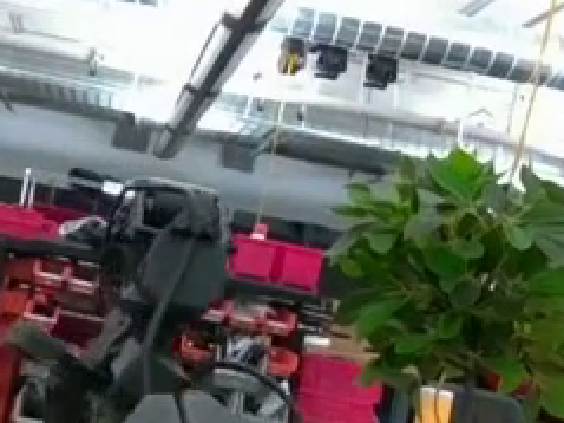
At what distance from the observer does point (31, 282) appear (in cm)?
225.2

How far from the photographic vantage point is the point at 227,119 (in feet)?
14.381

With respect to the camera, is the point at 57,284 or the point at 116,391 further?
the point at 57,284

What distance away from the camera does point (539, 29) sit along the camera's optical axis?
3960 mm

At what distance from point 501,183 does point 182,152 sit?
402.2 cm

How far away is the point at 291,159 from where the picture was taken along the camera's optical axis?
4.602m

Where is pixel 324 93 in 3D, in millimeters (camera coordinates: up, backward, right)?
(606, -4206, 193)

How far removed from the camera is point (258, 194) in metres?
4.519

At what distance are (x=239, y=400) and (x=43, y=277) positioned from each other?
706 mm

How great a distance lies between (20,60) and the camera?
4.058m

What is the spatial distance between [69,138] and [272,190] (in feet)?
4.005

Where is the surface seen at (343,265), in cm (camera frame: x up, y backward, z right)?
(-4.1, -57.9, 4.2)

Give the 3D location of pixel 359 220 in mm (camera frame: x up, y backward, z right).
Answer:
(-8, -577, 53)

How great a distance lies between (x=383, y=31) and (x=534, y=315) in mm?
3375

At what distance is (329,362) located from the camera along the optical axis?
7.464 feet

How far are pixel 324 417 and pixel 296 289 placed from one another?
408mm

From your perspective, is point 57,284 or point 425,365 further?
point 57,284

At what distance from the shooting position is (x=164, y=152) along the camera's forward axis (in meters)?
4.477

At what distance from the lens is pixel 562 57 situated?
400.8 cm

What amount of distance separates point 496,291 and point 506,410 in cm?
215.1
